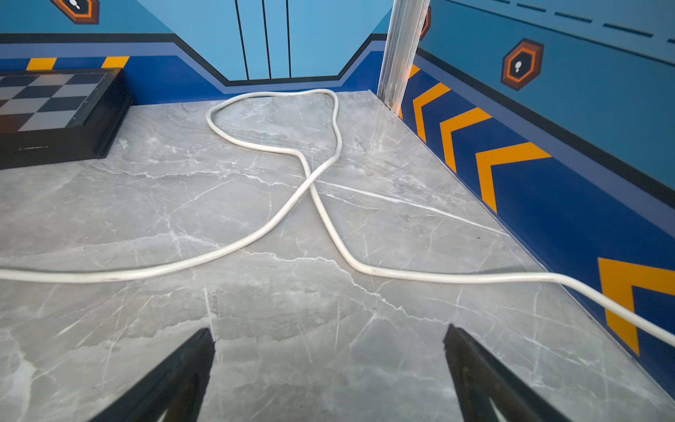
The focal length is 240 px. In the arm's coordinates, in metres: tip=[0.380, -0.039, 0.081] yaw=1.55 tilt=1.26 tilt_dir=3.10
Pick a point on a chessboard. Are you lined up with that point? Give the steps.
Chessboard: at (64, 110)
Spot straight below the gripper: (324, 383)
Gap right in the image ≈ -0.288 m
Gap up in the image ≈ 0.215 m
Image right, in the arm's axes = (cos(yaw), sin(yaw)) = (cos(1.55), sin(1.55)) = (0.021, 1.000)
Image up, in the arm's axes = (-sin(yaw), cos(yaw)) = (-1.000, 0.021)
Move = gap right * image right + gap up * image up = -0.288 * (0.021, 1.000) + 0.215 * (-1.000, 0.021) = (-0.221, -0.283) m
New position = tip + move = (0.380, -0.039) + (-0.221, -0.283) = (0.159, -0.322) m
Length of the move = sqrt((-0.221)^2 + (-0.283)^2) = 0.359 m
Lined up (within 0.02 m)? 0.359 >= 0.02, so no
